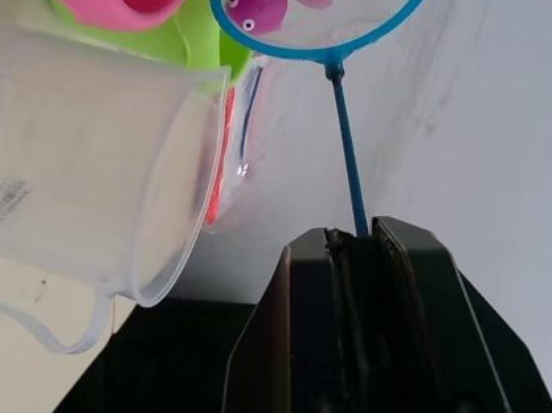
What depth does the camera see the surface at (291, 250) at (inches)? 3.0 in
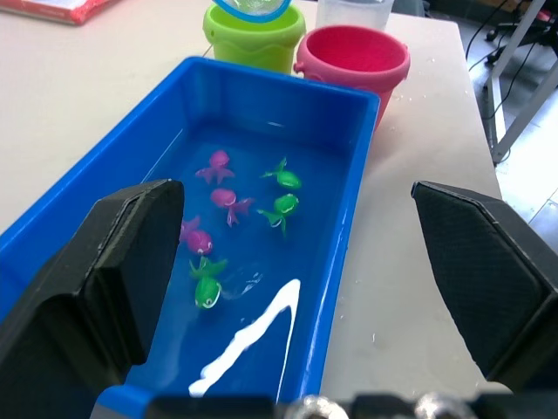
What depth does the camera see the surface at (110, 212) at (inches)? 2.7 in
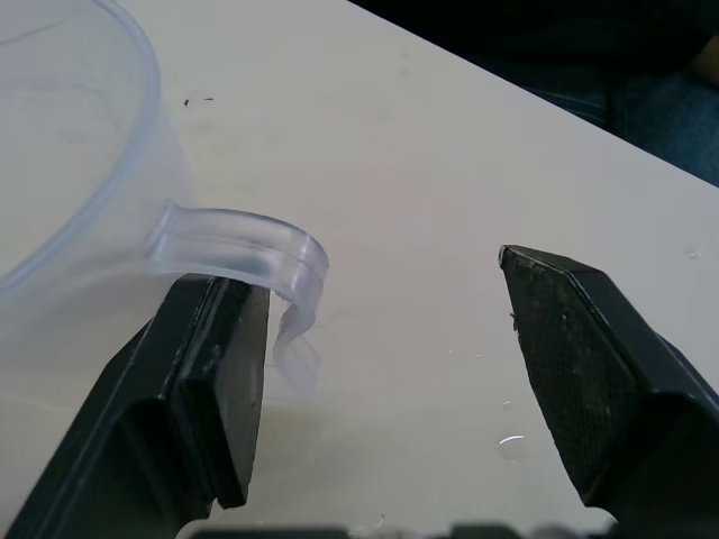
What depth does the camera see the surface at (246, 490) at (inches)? 2.8 in
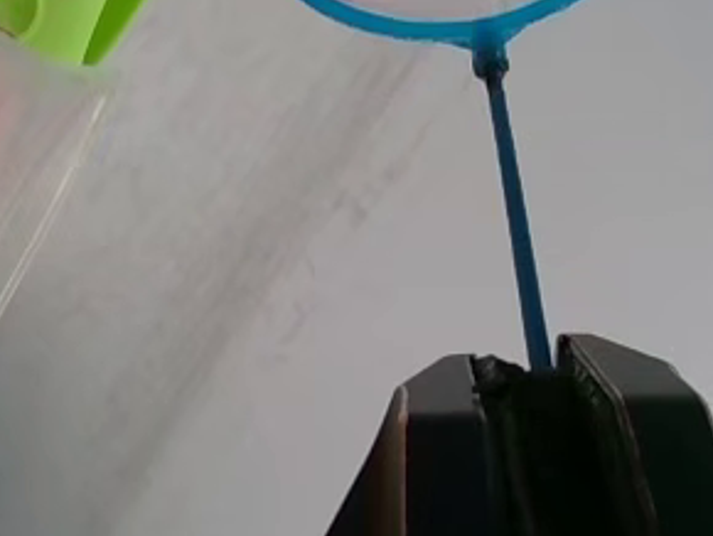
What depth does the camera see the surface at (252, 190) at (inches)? 33.2 in
